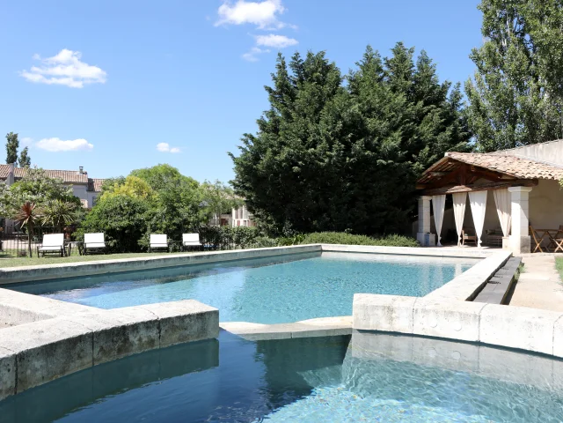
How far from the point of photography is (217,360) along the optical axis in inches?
179

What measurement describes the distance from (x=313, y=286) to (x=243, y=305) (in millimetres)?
2614

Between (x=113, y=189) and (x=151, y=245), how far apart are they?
31126 millimetres

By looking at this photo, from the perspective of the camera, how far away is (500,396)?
3850mm

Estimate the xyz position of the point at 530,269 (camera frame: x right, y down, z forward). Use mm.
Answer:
(6898, 1599, 11672)

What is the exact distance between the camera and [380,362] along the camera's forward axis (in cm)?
461

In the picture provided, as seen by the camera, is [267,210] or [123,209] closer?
[123,209]

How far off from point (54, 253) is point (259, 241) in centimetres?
884

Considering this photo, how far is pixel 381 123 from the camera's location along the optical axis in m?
20.7

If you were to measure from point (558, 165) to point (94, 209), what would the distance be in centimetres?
2011

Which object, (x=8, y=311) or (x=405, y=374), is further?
(x=8, y=311)

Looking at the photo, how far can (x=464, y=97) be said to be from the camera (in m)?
25.8

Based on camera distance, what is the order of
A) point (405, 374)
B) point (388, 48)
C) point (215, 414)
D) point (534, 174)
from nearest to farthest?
point (215, 414) → point (405, 374) → point (534, 174) → point (388, 48)

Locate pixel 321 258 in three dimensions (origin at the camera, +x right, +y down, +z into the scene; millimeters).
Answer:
(1621, 1906, 17031)

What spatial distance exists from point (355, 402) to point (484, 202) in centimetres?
1728

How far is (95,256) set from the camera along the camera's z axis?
14.2 meters

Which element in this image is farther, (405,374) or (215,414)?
(405,374)

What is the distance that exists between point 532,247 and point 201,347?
56.3 ft

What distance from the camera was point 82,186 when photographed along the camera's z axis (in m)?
56.5

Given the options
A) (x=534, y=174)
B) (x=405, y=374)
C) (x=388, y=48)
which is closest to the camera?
(x=405, y=374)

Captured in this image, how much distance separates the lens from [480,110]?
81.5 feet

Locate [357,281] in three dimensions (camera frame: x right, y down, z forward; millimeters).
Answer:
(2012, 1849, 11117)

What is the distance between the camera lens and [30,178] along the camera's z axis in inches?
1204
